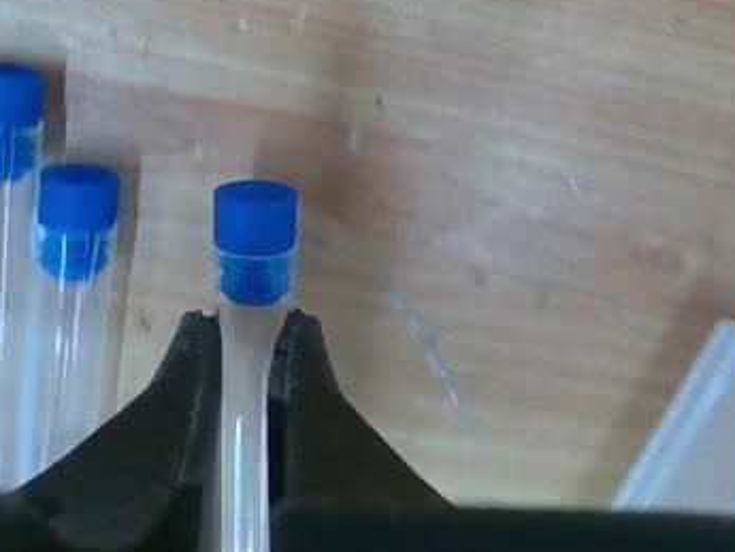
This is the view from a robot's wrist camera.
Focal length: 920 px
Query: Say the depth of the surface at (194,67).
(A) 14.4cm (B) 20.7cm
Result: A
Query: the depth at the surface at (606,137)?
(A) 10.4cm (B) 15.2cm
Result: B
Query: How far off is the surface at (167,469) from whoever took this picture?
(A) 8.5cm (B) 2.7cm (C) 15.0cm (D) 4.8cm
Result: A
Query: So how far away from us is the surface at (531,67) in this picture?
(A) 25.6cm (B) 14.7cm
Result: B
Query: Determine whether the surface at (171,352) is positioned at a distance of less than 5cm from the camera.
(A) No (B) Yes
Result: A
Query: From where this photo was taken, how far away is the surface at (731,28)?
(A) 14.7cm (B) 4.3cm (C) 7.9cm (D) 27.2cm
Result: A
